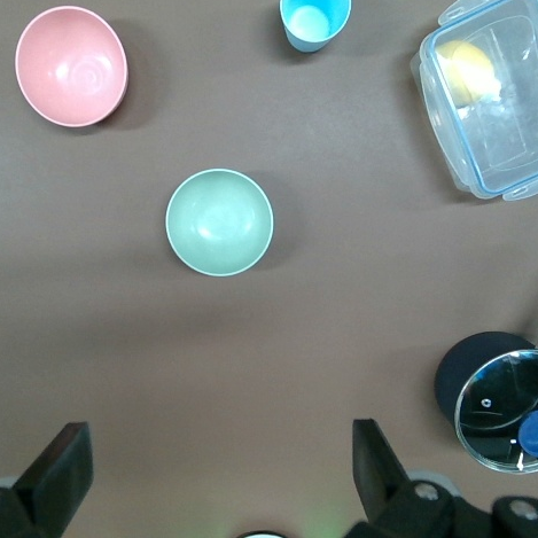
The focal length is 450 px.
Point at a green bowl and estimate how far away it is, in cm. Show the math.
Position in the image: (218, 213)
Endpoints: (166, 222), (272, 222)
Apparent size = 272 − 166 = 106 px
True size ≈ 13.9 cm
Depth = focal length × true size / apparent size = 450 × 13.9 / 106 = 59.0 cm
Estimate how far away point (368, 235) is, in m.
0.606
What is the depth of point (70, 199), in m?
0.610
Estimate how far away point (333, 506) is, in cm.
68.7
